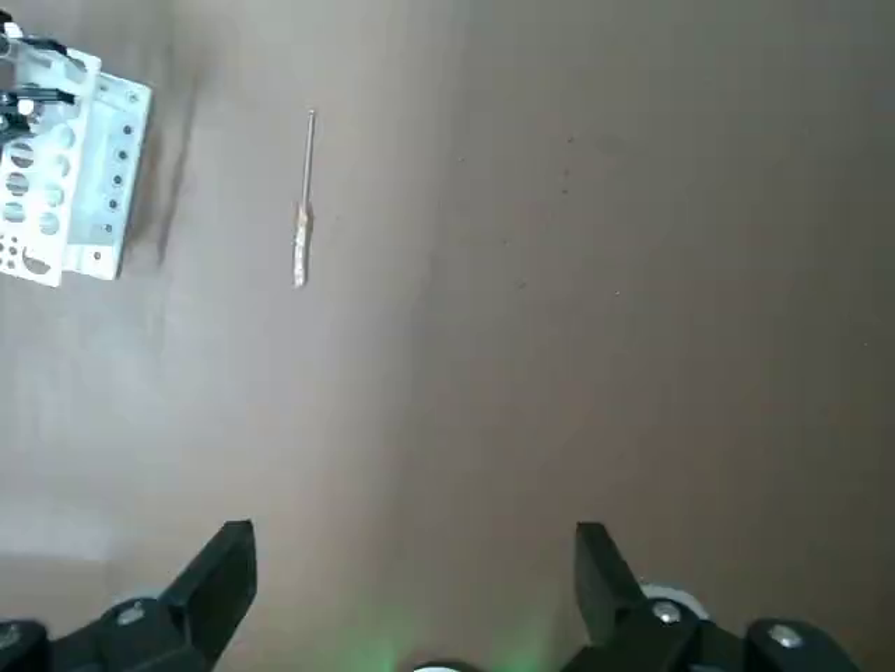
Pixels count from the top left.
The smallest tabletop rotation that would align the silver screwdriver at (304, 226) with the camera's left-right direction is 86°.
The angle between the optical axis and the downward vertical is 9°.
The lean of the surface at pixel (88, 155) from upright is 11°.
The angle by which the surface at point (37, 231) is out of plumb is 86°.
